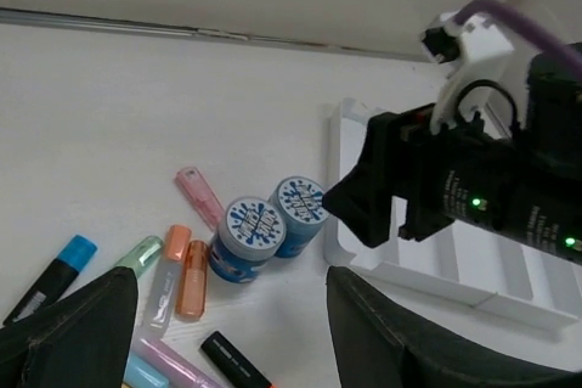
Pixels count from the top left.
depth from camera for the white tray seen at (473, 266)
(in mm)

Roughly 609 mm

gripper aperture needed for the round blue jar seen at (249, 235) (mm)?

Roughly 57 mm

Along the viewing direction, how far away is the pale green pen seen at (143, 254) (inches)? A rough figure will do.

Roughly 18 in

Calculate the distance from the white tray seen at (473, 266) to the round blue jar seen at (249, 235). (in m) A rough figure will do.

Roughly 0.33 m

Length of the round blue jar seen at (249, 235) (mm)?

Roughly 88 mm

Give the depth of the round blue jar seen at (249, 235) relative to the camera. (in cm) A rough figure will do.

Roughly 44 cm

